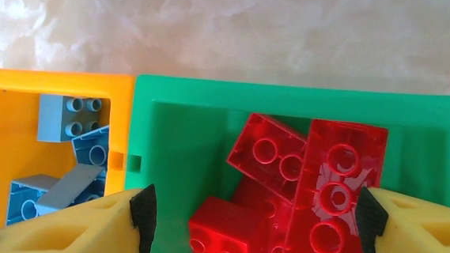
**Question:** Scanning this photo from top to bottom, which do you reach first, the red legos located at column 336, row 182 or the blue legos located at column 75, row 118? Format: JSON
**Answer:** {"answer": "the blue legos"}

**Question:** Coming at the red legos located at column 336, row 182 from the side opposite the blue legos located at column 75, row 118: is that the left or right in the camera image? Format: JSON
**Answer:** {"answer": "right"}

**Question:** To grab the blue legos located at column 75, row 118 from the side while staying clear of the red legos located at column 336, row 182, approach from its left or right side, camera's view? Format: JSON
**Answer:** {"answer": "left"}

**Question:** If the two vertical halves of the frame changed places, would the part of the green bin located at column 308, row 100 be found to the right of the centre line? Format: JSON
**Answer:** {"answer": "no"}

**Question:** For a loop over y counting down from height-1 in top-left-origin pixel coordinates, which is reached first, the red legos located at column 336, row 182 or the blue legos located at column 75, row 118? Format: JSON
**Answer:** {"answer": "the red legos"}

